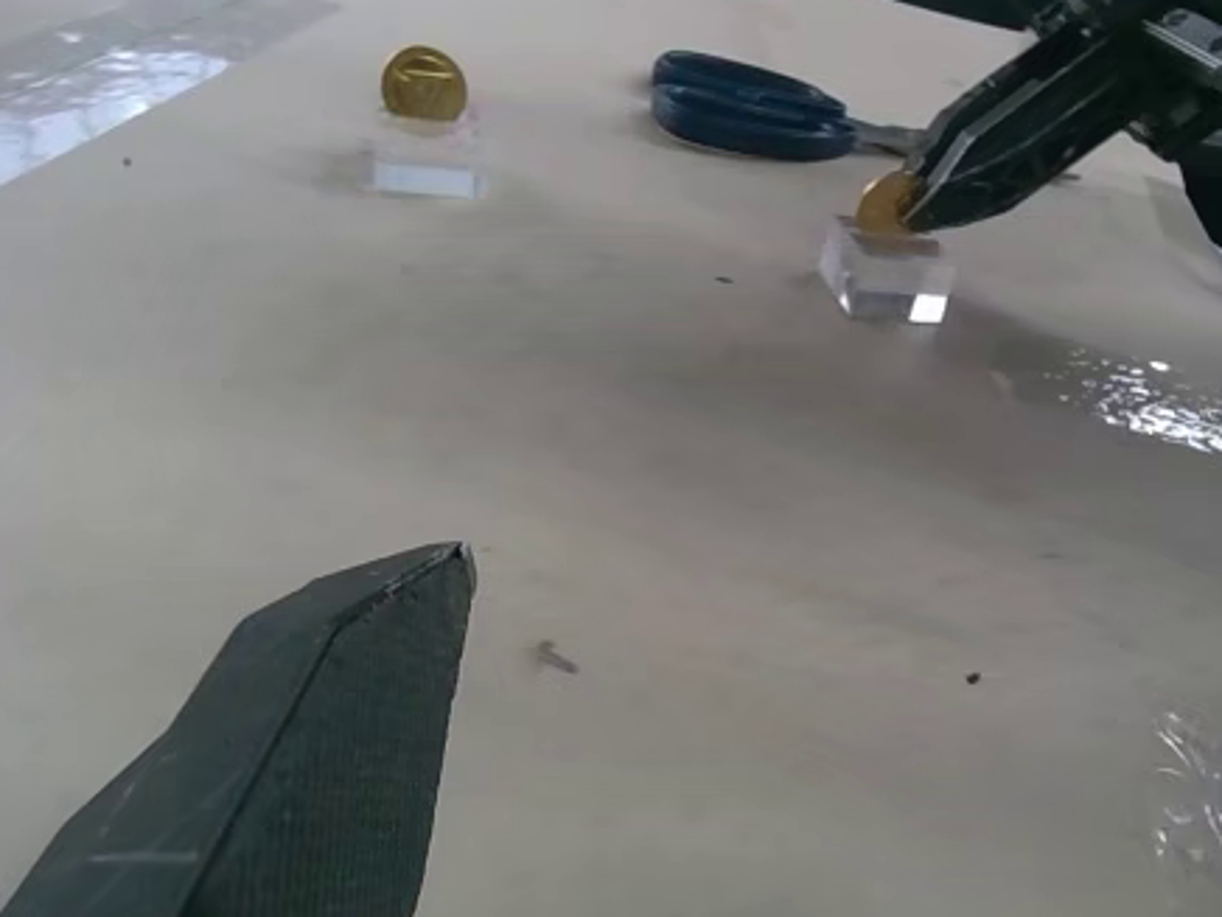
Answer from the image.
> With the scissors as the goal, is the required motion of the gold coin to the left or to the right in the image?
Right
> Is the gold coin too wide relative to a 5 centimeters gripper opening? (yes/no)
No
